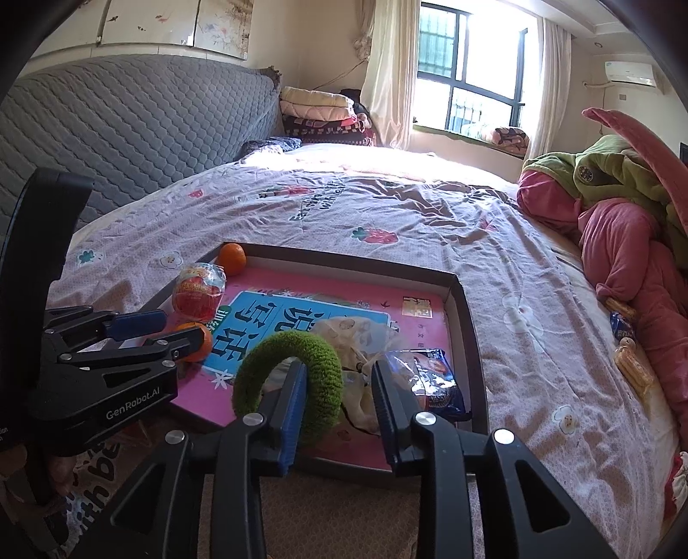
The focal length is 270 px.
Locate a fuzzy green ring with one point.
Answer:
(324,380)

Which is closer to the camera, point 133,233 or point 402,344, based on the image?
point 402,344

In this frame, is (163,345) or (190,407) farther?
(190,407)

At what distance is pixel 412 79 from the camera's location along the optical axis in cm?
174.3

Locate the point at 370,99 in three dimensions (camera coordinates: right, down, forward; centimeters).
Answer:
(26.8, -185.9, 191.3)

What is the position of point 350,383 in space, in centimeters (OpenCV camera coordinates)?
(0.5, 4.4, 13.7)

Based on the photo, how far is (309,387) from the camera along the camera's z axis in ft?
0.41

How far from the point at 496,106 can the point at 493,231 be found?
10.823 ft

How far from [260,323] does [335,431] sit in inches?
5.59

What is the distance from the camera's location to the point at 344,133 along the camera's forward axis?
1.55m

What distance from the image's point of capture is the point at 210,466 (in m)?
0.06

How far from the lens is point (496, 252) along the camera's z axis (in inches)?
15.77

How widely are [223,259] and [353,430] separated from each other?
0.831ft

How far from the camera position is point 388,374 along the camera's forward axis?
0.348ft

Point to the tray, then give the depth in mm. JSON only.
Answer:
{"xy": [464, 311], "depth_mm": 234}

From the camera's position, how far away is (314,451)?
130 millimetres

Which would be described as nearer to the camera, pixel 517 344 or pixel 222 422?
pixel 222 422

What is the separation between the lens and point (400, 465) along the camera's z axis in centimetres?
6.4

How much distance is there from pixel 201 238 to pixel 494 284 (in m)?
0.43
